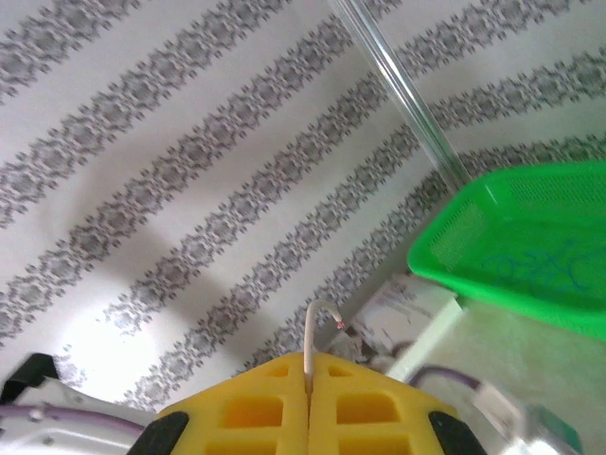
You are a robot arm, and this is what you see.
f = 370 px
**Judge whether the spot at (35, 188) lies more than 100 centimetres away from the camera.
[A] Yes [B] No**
B

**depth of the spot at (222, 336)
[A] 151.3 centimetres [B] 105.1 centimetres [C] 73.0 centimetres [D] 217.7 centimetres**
C

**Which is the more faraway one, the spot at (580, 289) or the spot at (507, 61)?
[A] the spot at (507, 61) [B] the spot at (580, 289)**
A

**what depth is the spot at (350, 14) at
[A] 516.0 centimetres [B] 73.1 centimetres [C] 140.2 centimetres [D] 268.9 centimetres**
B

